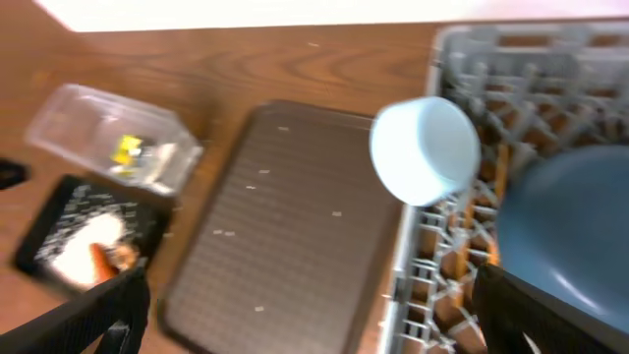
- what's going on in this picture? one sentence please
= a blurry view from above of a wooden surface with a dark flat tray or mat, a rack holding blue dishes, and a couple of containers off to the left, with dark gripper parts at the bottom corners.
- Is the distance from the camera to the point at (583, 203) greater than the distance to the point at (430, 245)? Answer yes or no.
= no
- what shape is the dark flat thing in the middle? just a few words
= rectangle with rounded corners
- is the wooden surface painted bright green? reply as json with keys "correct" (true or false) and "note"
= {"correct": false, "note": "the wooden surface is brown, not bright green"}
